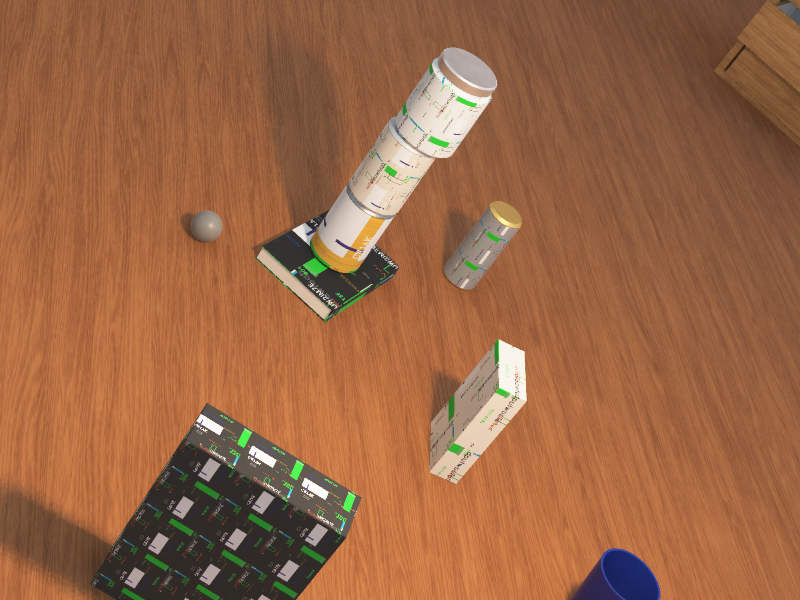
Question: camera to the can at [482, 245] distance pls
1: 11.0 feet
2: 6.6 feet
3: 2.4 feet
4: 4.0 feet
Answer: 2

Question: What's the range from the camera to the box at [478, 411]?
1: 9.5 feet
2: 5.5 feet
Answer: 2

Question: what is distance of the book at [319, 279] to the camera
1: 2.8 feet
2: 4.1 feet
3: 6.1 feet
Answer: 3

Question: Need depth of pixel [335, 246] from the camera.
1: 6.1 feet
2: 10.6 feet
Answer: 1

